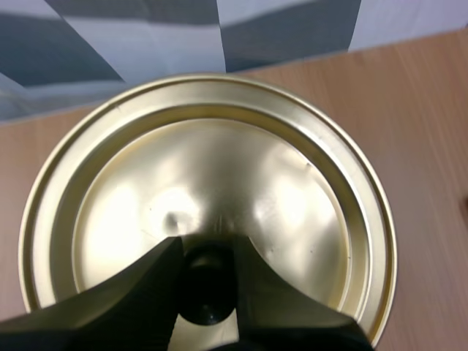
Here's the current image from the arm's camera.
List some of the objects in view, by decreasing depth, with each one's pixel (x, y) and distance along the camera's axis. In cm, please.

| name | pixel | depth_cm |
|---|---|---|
| gray white checkered cloth | [55, 54] | 35.3 |
| gold metal plate | [192, 157] | 14.4 |

